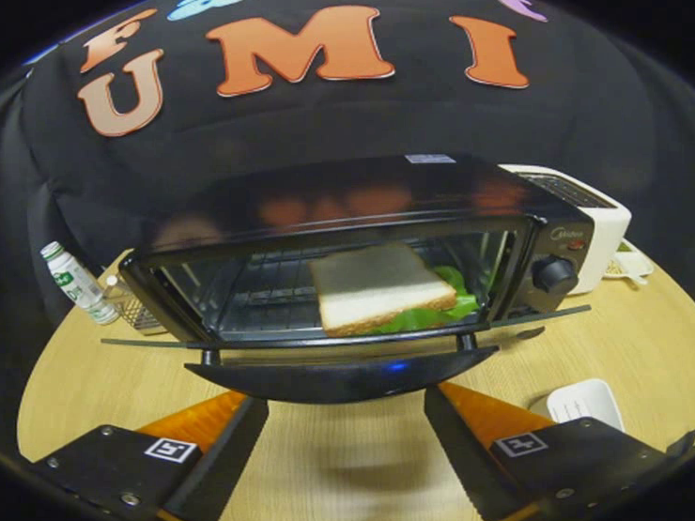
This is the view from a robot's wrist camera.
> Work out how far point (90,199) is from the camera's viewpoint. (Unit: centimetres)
Around 63.0 centimetres.
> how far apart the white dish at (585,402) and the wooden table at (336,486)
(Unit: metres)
About 0.233 metres.
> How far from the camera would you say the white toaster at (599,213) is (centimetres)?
It's about 26.1 centimetres away.
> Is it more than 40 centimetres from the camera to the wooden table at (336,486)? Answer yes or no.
No.
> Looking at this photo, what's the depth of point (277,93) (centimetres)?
It's roughly 50.3 centimetres from the lens.
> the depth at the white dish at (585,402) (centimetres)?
18.0 centimetres from the camera.
